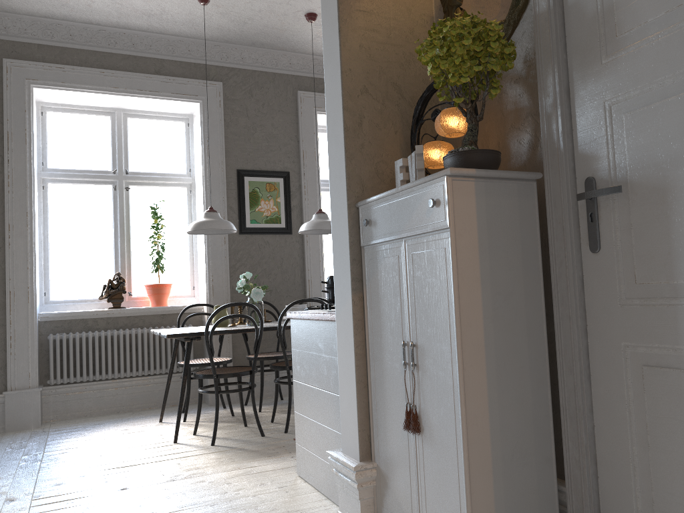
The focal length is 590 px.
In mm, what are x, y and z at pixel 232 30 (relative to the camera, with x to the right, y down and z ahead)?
(-1189, -1994, 5218)

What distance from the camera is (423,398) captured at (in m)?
1.93

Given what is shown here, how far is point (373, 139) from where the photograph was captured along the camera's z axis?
240 centimetres

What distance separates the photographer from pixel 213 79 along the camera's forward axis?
555cm

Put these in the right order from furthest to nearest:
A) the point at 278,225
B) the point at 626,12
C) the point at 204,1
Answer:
the point at 278,225, the point at 204,1, the point at 626,12

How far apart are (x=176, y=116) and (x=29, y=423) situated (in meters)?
3.00

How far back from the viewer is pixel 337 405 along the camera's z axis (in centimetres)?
259

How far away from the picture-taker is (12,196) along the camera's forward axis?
15.5 feet

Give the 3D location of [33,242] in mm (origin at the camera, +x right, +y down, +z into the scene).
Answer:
(-2704, -111, 4783)

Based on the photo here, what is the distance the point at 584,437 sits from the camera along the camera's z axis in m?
1.78

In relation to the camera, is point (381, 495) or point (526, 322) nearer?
point (526, 322)

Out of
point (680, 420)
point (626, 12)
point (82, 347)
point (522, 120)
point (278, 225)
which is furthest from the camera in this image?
point (278, 225)

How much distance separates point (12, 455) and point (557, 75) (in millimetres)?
3971

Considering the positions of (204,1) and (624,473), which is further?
(204,1)

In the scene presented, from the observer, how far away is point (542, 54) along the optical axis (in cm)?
191

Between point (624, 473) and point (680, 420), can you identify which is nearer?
point (680, 420)

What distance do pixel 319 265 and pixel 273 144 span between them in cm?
126

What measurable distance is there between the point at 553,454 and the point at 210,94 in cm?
469

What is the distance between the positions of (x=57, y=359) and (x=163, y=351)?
32.9 inches

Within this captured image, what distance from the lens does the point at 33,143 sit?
4.85 m

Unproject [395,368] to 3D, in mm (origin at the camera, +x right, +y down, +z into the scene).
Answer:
(97, 396, 2094)

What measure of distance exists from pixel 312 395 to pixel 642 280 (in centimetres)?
171

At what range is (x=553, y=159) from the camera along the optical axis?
187cm
